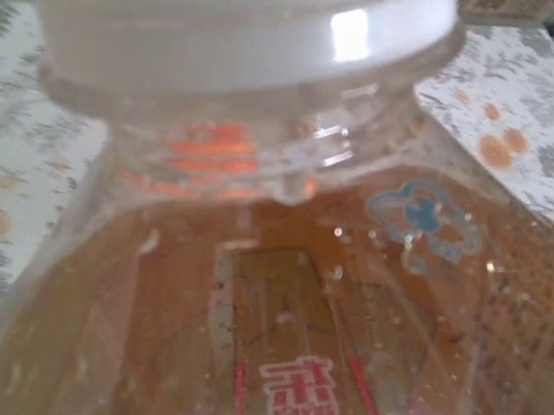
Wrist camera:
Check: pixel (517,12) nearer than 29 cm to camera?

Nope

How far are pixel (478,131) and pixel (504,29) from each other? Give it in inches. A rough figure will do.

Just about 8 in.

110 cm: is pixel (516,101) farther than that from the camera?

Nope

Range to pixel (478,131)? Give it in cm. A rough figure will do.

The depth is 52 cm.

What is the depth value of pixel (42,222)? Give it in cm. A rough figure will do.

Around 33 cm.

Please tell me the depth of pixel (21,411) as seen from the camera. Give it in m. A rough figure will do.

Roughly 0.07 m from the viewpoint.

